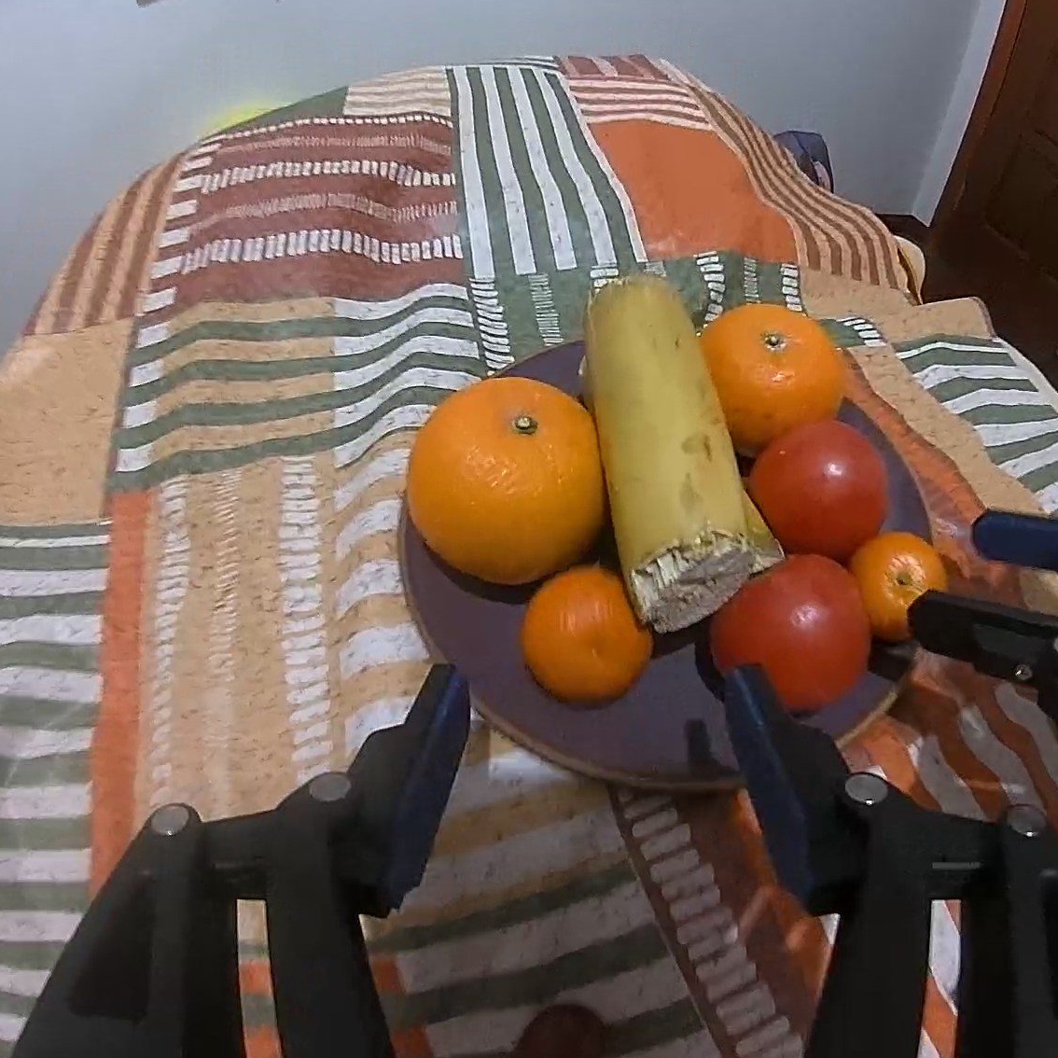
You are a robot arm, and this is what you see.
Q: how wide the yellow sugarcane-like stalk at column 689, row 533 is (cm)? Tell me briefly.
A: The yellow sugarcane-like stalk at column 689, row 533: about 3.6 cm.
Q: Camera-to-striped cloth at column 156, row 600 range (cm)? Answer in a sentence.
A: It's 17.7 cm away.
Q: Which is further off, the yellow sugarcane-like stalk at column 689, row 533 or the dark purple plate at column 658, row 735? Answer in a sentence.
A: The dark purple plate sits farther back.
